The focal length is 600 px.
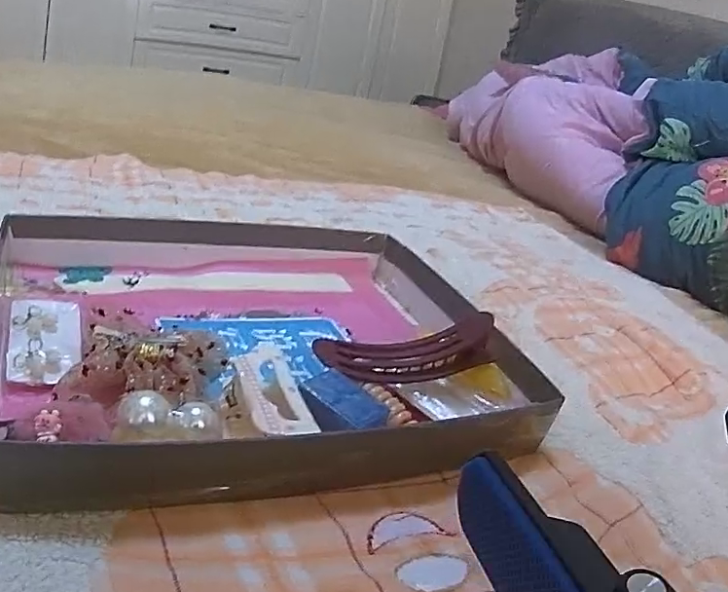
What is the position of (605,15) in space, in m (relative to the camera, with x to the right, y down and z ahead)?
(0.916, -0.961, 1.851)

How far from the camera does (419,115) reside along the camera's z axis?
1.869 meters

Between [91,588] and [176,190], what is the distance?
0.446 meters

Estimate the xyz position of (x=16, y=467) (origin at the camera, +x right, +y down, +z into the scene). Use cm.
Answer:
(-12.4, 6.5, 18.7)

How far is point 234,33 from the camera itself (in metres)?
2.540

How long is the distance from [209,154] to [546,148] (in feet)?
1.882

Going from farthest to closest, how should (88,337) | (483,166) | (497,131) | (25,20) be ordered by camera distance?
(25,20)
(483,166)
(497,131)
(88,337)

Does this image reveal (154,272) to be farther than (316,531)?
Yes

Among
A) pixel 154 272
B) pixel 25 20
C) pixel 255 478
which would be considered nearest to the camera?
pixel 255 478

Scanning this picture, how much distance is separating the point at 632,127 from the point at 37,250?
0.931 metres

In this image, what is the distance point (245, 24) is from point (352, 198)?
2.205 m

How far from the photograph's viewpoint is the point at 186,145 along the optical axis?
78.8cm

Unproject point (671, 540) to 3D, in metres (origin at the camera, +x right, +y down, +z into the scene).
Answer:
(0.179, 0.130, 0.283)

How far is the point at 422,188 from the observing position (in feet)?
2.929

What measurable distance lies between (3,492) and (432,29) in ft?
10.336

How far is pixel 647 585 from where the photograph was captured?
0.072 metres

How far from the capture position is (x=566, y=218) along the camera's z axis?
3.233ft

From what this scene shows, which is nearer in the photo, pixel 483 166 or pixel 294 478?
pixel 294 478

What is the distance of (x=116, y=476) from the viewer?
208 mm

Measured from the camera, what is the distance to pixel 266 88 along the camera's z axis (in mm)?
1619

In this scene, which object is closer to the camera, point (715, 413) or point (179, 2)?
point (715, 413)

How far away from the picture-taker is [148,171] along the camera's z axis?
591 mm
